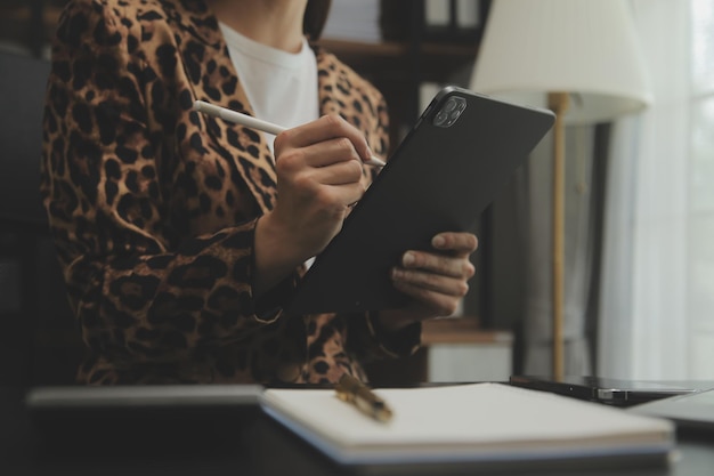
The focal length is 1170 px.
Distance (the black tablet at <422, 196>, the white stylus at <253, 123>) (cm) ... 15.1
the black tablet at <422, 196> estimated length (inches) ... 9.8
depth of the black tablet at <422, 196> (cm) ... 96.5
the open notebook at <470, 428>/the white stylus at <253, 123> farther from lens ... white stylus
